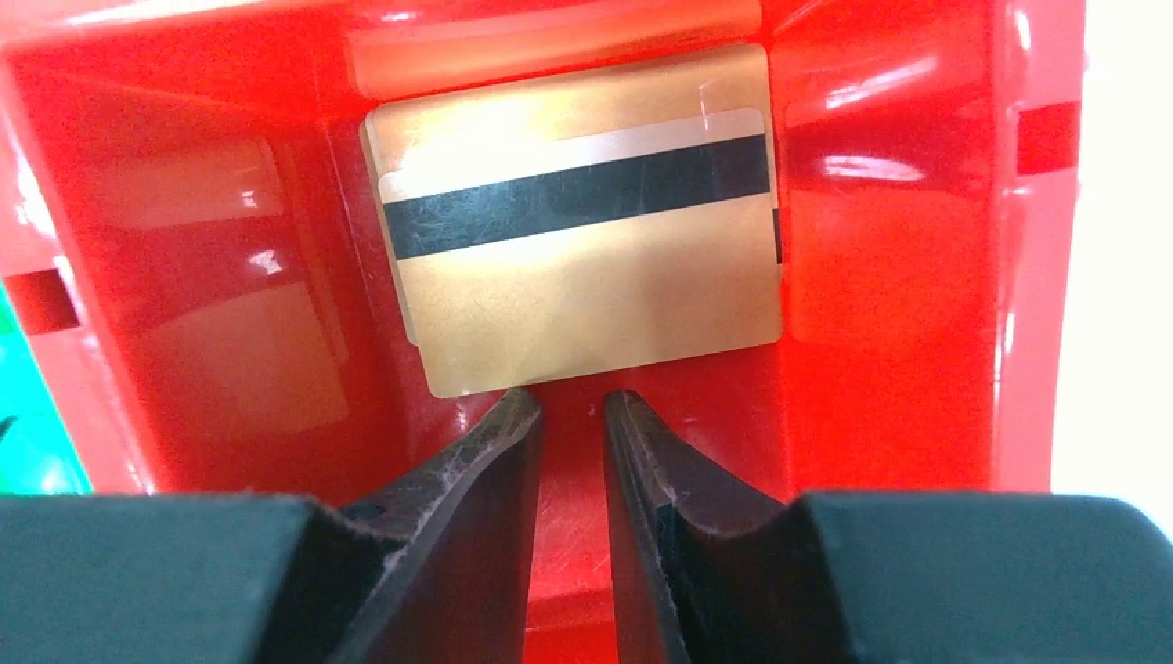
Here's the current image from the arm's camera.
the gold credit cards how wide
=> 8.7cm
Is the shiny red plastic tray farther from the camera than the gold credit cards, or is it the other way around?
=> the gold credit cards
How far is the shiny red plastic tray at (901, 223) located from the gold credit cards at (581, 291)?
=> 6.6cm
